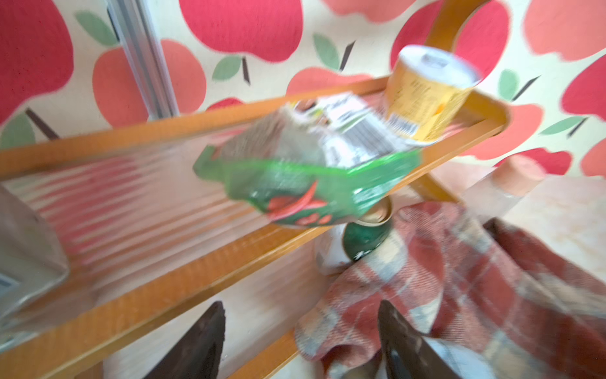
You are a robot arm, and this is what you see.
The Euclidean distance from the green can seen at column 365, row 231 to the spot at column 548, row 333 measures 8.7 inches.
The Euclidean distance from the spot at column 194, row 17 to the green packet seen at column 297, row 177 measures 13.6 inches.
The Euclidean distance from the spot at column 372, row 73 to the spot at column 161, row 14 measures 13.2 inches.
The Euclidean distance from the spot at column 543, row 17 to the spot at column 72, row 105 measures 28.4 inches.
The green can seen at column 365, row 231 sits 7.4 inches from the camera.
